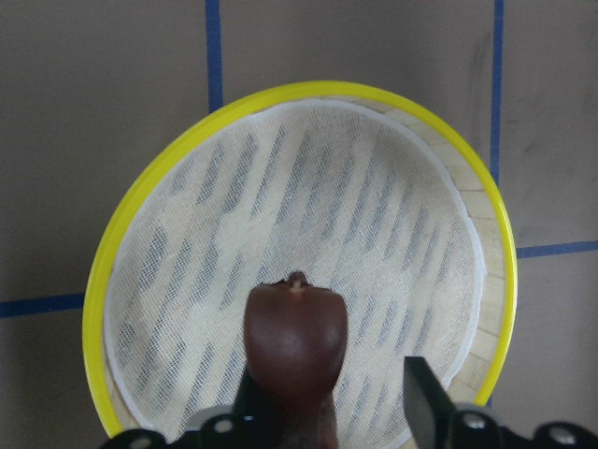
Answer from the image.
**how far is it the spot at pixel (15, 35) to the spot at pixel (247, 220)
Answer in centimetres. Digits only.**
18.3

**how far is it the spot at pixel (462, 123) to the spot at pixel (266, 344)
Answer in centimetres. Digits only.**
29.9

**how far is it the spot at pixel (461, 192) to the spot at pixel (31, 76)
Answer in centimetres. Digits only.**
26.7

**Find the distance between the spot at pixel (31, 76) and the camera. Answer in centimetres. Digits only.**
26.1

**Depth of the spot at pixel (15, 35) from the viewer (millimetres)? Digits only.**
256

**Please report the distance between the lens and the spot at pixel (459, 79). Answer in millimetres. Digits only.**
360

